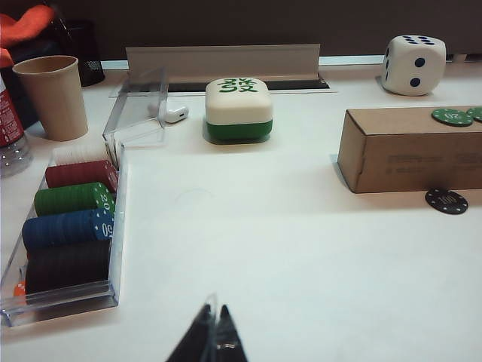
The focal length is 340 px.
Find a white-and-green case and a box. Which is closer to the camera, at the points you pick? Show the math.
White-and-green case: pixel (238, 110), depth ≈ 41.6 cm
Box: pixel (407, 151), depth ≈ 33.2 cm
Depths: 33.2 < 41.6
Closer to the camera: box
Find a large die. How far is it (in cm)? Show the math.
Pixel: (413, 64)
Edge pixels: (407, 96), (420, 35)
Size in the image = √((420 − 407)² + (96 − 35)²) = 62 px
True size ≈ 10.5 cm
Distance from the camera = focal length × true size / size in the image = 340 × 10.5 / 62 = 57.6 cm
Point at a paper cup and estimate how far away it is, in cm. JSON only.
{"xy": [53, 93], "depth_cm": 41.5}
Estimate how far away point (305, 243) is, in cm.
29.8
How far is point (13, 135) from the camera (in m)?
0.37
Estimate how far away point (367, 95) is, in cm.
58.3
